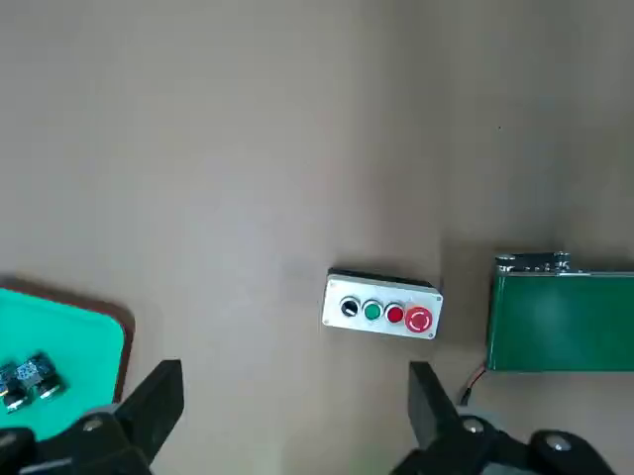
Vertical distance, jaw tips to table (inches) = 18.1
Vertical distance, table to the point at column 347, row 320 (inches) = 2.8
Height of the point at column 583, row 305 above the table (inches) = 2.6
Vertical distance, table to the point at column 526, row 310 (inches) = 2.5
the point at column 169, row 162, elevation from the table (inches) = 0.0
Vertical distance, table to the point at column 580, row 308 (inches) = 2.6
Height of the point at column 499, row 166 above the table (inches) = 0.0
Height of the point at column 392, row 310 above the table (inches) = 3.0
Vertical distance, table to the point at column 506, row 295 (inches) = 2.5
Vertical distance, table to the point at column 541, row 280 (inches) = 2.5
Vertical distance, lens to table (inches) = 23.7
